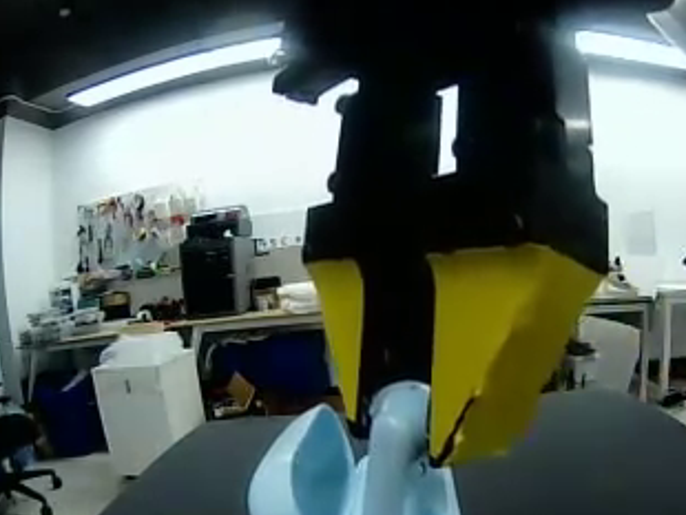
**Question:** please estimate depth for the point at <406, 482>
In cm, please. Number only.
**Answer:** 8.2

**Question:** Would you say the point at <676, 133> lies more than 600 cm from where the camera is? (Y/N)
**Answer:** N

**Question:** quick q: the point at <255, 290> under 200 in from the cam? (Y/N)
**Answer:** Y

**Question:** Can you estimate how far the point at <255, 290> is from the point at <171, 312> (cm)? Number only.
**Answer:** 66.7

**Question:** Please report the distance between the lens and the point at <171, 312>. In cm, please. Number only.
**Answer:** 306.6

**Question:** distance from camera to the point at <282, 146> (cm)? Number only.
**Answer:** 324.7

